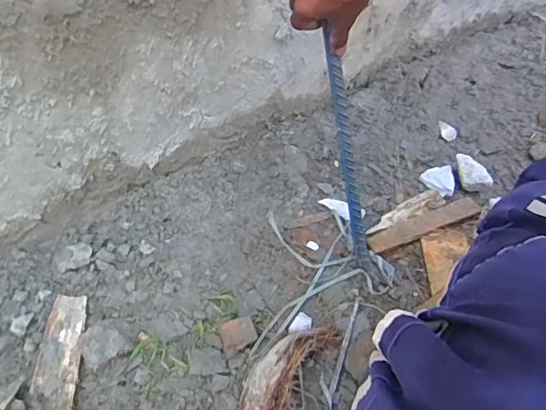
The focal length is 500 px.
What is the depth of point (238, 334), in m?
0.684
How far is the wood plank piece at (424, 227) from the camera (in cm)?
82.6
